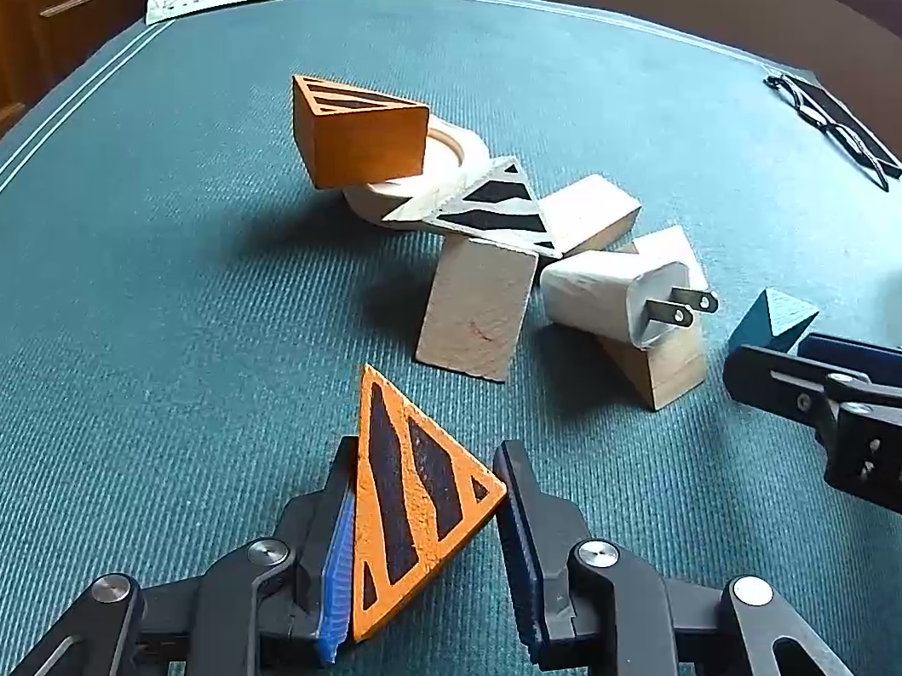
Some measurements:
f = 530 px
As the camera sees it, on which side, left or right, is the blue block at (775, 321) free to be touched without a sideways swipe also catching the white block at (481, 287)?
right
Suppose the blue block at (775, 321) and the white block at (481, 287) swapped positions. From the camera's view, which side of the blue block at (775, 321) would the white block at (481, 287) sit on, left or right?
right
